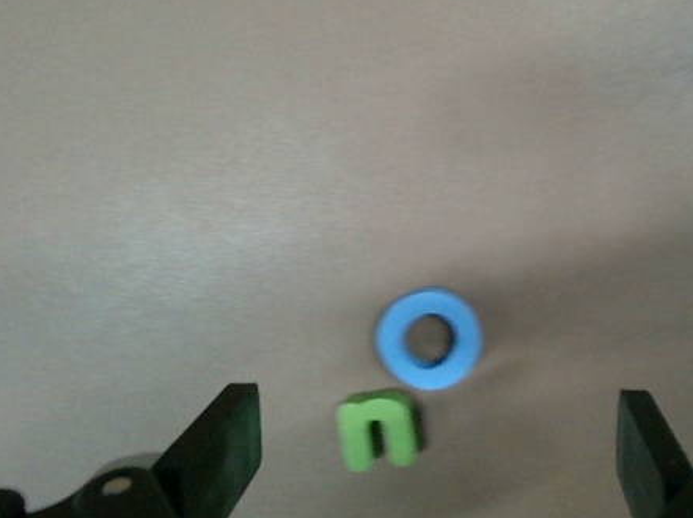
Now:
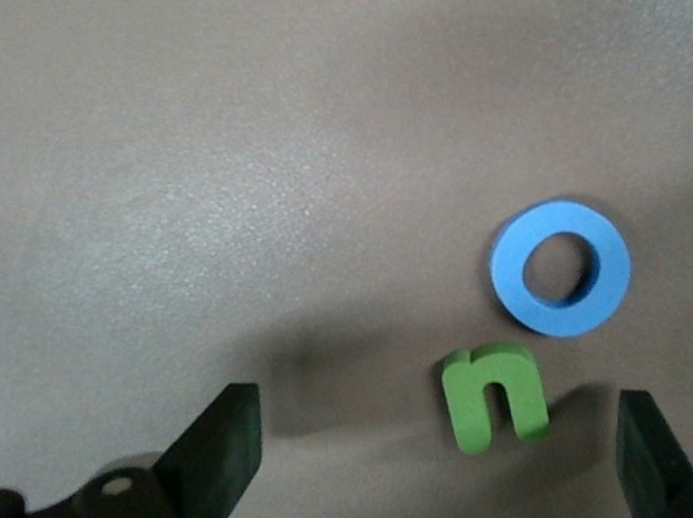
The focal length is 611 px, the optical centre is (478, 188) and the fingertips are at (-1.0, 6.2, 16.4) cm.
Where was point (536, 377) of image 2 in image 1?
[408, 418]
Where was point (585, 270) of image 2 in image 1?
[451, 342]
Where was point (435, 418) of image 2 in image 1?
[329, 445]
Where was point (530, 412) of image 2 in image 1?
[402, 444]
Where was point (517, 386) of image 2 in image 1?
[393, 424]
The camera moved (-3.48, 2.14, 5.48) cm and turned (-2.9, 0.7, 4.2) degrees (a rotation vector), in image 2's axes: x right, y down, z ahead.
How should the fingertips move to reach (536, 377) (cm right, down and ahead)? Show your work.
Match in image 1: (408, 418)
Lens distortion: small
Corrected for the turn = (408, 418) rotated by (2.9, -0.7, -4.2) degrees = (417, 388)
Disparity in x = 417 − 536 = -119 px
Pixels from centre = 417 − 478 = -61 px
Depth = (focal length × move right − pixels from centre × move ahead) / disparity = (611 × (-3.48) − (-61) × 5.48) / (-119) = (-2126.28 − (-334.28)) / (-119) = -1792 / (-119) = 15.1 cm
Right of the camera = (x − centre x) × depth / focal length = (536 − 478) × 15.1 / 611 = 1.4 cm
Down from the camera = (y − centre y) × depth / focal length = (377 − 188) × 15.1 / 611 = 4.7 cm
From the fingertips = (right, down, depth) − fingertips = (1.4, 4.7, 15.1) − (-1.0, 6.2, 16.4) = (2.4, -1.5, -1.3) cm
Between the fingers? maybe
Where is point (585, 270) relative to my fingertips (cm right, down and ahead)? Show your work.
Match in image 1: (451, 342)
Lens distortion: small
Corrected for the turn = (451, 342) rotated by (2.9, -0.7, -4.2) degrees = (454, 311)
Disparity in x = 454 − 585 = -131 px
Pixels from centre = 454 − 478 = -24 px
Depth = (focal length × move right − pixels from centre × move ahead) / disparity = (611 × (-3.48) − (-24) × 5.48) / (-131) = (-2126.28 − (-131.52)) / (-131) = -1994.76 / (-131) = 15.2 cm
Right of the camera = (x − centre x) × depth / focal length = (585 − 478) × 15.2 / 611 = 2.7 cm
Down from the camera = (y − centre y) × depth / focal length = (270 − 188) × 15.2 / 611 = 2.0 cm
From the fingertips = (right, down, depth) − fingertips = (2.7, 2.0, 15.2) − (-1.0, 6.2, 16.4) = (3.7, -4.2, -1.2) cm
Between the fingers? no
